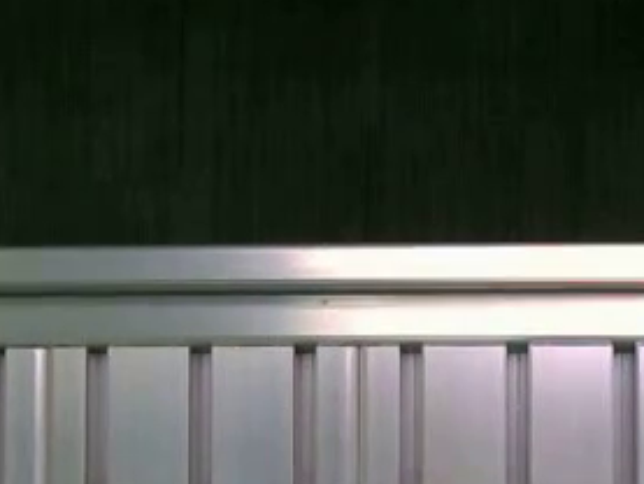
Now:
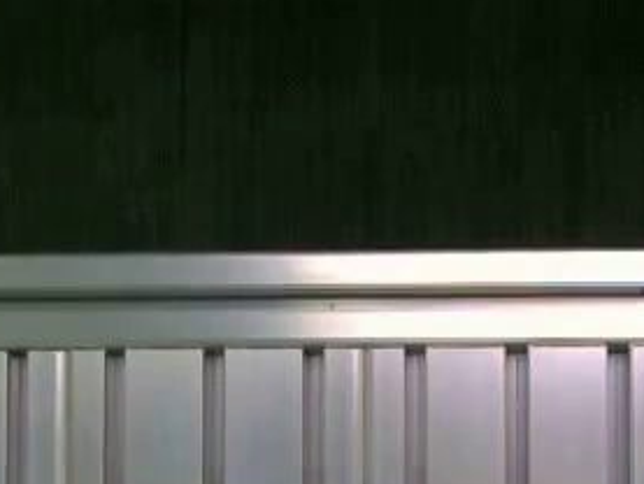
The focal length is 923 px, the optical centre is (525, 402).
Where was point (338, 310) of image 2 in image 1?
[332, 306]
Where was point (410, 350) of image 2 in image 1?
[406, 348]
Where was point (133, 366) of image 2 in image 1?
[116, 364]
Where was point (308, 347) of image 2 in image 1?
[299, 345]
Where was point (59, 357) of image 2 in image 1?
[38, 354]
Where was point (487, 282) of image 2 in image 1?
[487, 277]
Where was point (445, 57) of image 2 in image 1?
[446, 54]
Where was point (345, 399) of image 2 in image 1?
[338, 399]
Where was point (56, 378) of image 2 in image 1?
[36, 376]
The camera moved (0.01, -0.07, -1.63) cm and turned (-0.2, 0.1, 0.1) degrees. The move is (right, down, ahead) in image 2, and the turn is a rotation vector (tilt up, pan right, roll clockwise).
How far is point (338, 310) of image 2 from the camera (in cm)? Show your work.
In image 1: (332, 306)
Lens distortion: small
With the camera's turn undone = (332, 306) rotated by (0.2, -0.1, -0.1) degrees = (330, 303)
Shift in x = 330 - 338 = -8 px, too small to triangulate
Depth ≈ 35.8 cm
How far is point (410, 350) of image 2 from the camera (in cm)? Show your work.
In image 1: (406, 348)
Lens distortion: small
With the camera's turn undone = (406, 348) rotated by (0.2, -0.1, -0.1) degrees = (404, 345)
Shift in x = 404 - 410 = -6 px, too small to triangulate
Depth ≈ 35.7 cm
